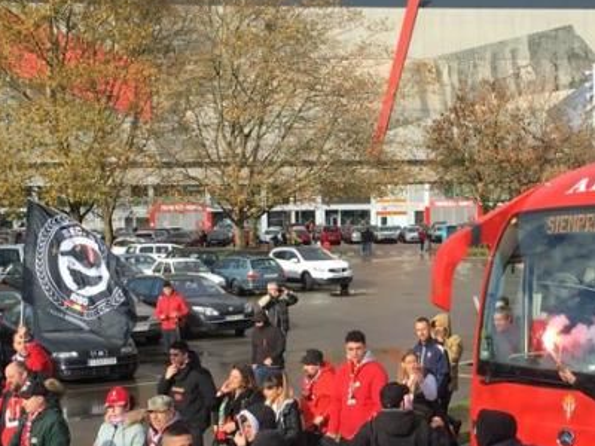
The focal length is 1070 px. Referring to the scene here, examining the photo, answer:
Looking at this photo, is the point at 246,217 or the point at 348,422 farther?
the point at 246,217

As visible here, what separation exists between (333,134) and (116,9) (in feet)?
38.3

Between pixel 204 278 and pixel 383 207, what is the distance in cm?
5143

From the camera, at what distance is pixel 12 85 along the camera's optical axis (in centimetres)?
3089

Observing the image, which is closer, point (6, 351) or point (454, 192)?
point (6, 351)

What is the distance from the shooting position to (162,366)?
2220 cm

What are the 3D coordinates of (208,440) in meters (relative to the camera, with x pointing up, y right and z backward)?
(-2.44, -0.99, -12.03)

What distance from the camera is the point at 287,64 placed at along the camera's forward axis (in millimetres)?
37253

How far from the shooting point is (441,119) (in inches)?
1185

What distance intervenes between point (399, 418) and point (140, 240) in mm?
47521

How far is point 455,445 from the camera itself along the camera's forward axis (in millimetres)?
11501

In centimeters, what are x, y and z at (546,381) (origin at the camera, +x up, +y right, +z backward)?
(-139, 219, -920)

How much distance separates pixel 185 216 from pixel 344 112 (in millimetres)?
38118

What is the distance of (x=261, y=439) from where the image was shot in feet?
23.9

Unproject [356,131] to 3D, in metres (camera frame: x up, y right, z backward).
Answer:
(3.35, 2.20, -40.01)

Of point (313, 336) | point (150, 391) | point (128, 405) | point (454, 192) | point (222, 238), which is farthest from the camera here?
point (222, 238)

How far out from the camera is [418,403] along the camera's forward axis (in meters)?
11.1

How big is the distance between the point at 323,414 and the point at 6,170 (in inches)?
866

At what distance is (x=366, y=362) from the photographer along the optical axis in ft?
32.0

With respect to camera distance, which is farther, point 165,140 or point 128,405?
point 165,140

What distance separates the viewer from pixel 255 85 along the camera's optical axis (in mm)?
37552

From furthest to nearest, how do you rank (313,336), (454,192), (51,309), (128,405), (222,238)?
(222,238) > (454,192) > (313,336) > (51,309) > (128,405)

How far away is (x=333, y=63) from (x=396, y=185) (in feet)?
22.4
